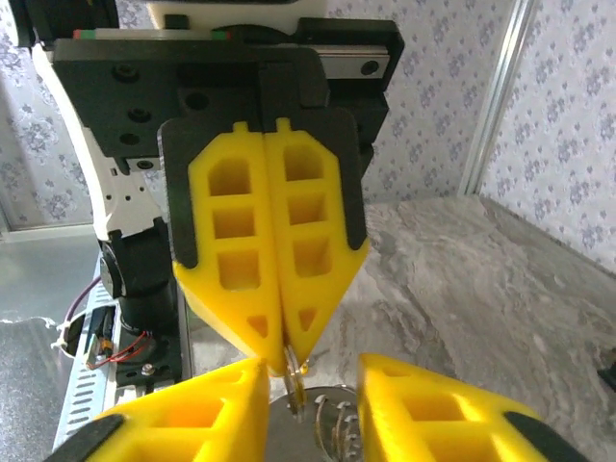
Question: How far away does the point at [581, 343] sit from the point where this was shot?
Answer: 0.510 m

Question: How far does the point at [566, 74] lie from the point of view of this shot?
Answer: 0.727 m

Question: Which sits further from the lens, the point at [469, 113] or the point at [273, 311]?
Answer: The point at [469, 113]

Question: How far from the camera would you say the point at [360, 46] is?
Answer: 0.124 m

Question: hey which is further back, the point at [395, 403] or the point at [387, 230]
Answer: The point at [387, 230]

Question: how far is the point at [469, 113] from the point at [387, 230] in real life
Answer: 0.378 m

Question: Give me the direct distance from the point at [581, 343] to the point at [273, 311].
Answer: 0.580 m

